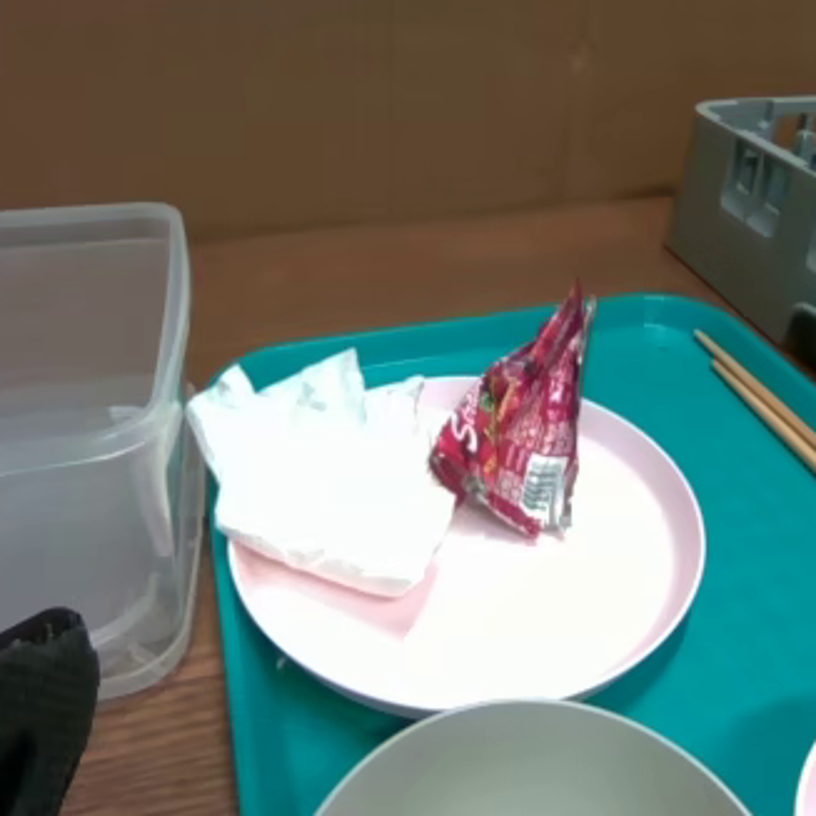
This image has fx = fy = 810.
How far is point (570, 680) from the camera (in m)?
0.277
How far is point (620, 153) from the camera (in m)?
0.659
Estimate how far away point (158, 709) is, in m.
0.269
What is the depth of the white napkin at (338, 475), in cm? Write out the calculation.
Real span ~ 8.4 cm
Endpoints: (216, 506), (429, 452)
Span in pixels = sqrt((429 - 216)**2 + (506 - 452)**2) = 220 px
Distance from the camera = focal length * real span / span in pixels = 810 * 8.4 / 220 = 30.9 cm
